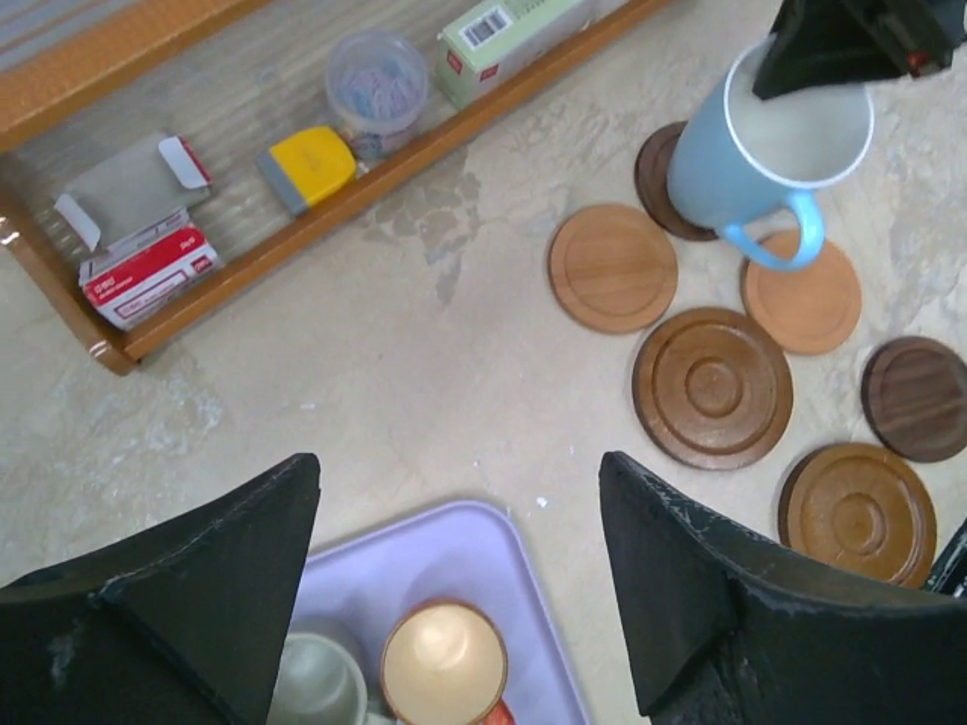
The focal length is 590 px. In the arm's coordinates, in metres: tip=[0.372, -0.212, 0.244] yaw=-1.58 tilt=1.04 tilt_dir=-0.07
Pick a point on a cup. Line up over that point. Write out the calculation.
Cup: at (727, 182)
Where the gripper would land: (437, 479)
Offset right in the picture ~ 0.157 m
Offset up in the picture ~ 0.164 m
Picture right, in the arm's axes = (cos(yaw), sin(yaw)) = (cos(-1.58), sin(-1.58)) = (-0.009, -1.000)
Picture up, in the arm's axes = (-sin(yaw), cos(yaw)) = (1.000, -0.009)
Move = offset right * picture right + offset up * picture up = 0.157 * (-0.009, -1.000) + 0.164 * (1.000, -0.009) = (0.163, -0.158) m
Target = tip + move = (0.372, -0.212) + (0.163, -0.158) = (0.535, -0.370) m
Distance to move = sqrt(0.163**2 + (-0.158)**2) = 0.227 m
Lined up already (within 0.02 m)? 0.227 >= 0.02, so no
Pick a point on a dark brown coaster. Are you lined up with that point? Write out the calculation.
Dark brown coaster: at (914, 378)
Where the gripper would land: (437, 479)
Offset right in the picture ~ 0.335 m
Offset up in the picture ~ 0.071 m
Picture right, in the arm's axes = (cos(yaw), sin(yaw)) = (cos(-1.58), sin(-1.58)) = (-0.009, -1.000)
Picture up, in the arm's axes = (-sin(yaw), cos(yaw)) = (1.000, -0.009)
Move = offset right * picture right + offset up * picture up = 0.335 * (-0.009, -1.000) + 0.071 * (1.000, -0.009) = (0.068, -0.336) m
Target = tip + move = (0.372, -0.212) + (0.068, -0.336) = (0.440, -0.548) m
Distance to move = sqrt(0.068**2 + (-0.336)**2) = 0.343 m
Lined up (within 0.02 m)? 0.343 >= 0.02, so no
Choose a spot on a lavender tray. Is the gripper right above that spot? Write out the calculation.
Lavender tray: at (458, 550)
Where the gripper would land: (437, 479)
Offset right in the picture ~ 0.012 m
Offset up in the picture ~ -0.042 m
Picture right, in the arm's axes = (cos(yaw), sin(yaw)) = (cos(-1.58), sin(-1.58)) = (-0.009, -1.000)
Picture up, in the arm's axes = (-sin(yaw), cos(yaw)) = (1.000, -0.009)
Move = offset right * picture right + offset up * picture up = 0.012 * (-0.009, -1.000) + (-0.042) * (1.000, -0.009) = (-0.042, -0.012) m
Target = tip + move = (0.372, -0.212) + (-0.042, -0.012) = (0.330, -0.224) m
Distance to move = sqrt((-0.042)**2 + (-0.012)**2) = 0.044 m
Lined up (within 0.02 m)? 0.044 >= 0.02, so no
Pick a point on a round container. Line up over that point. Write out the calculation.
Round container: at (378, 79)
Where the gripper would land: (437, 479)
Offset right in the picture ~ -0.042 m
Offset up in the picture ~ 0.239 m
Picture right, in the arm's axes = (cos(yaw), sin(yaw)) = (cos(-1.58), sin(-1.58)) = (-0.009, -1.000)
Picture up, in the arm's axes = (-sin(yaw), cos(yaw)) = (1.000, -0.009)
Move = offset right * picture right + offset up * picture up = -0.042 * (-0.009, -1.000) + 0.239 * (1.000, -0.009) = (0.239, 0.040) m
Target = tip + move = (0.372, -0.212) + (0.239, 0.040) = (0.611, -0.172) m
Distance to move = sqrt(0.239**2 + 0.040**2) = 0.242 m
Lined up already (within 0.02 m)? 0.242 >= 0.02, so no
